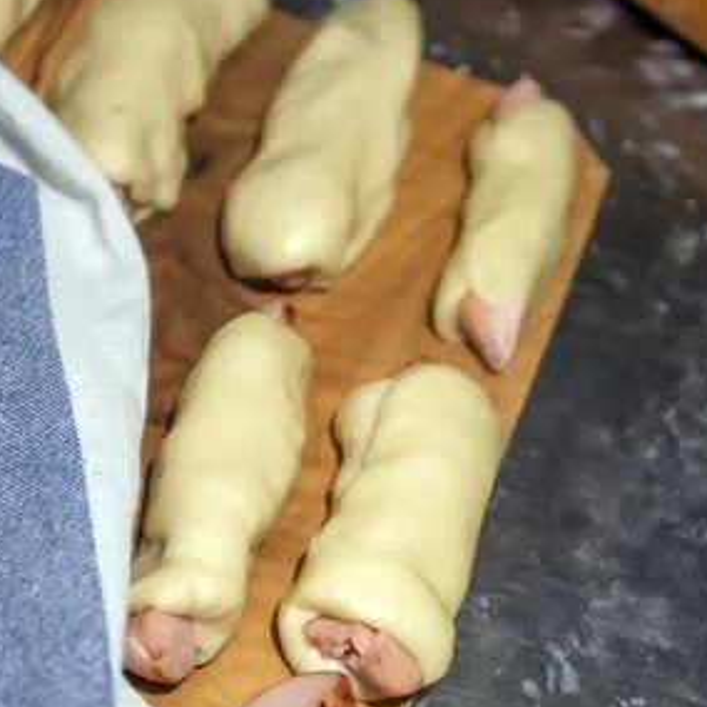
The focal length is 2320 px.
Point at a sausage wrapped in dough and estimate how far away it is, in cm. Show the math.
Location: (215, 491)
Edges: (155, 680), (275, 317)
Size in the image = √((275 − 155)² + (680 − 317)²) = 382 px
Physical size ≈ 10.5 cm
Distance from the camera = focal length × physical size / size in the image = 2320 × 10.5 / 382 = 63.8 cm
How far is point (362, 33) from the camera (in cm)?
73.3
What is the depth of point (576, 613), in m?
0.686
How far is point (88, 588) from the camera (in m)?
0.558
